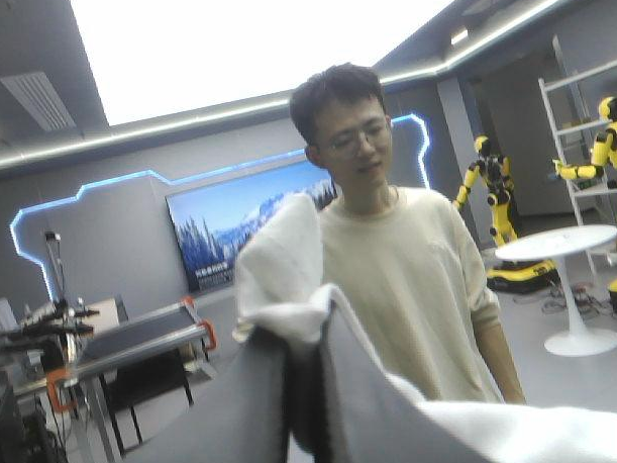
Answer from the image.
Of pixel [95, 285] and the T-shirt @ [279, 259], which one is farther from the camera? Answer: pixel [95, 285]
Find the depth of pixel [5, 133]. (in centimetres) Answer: ~443.5 centimetres
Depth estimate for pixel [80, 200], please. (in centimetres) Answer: ~554.0 centimetres
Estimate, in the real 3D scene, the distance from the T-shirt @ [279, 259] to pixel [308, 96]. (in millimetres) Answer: ~945 millimetres
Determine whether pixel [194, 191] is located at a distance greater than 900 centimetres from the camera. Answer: no
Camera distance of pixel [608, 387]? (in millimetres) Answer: ~3002 millimetres
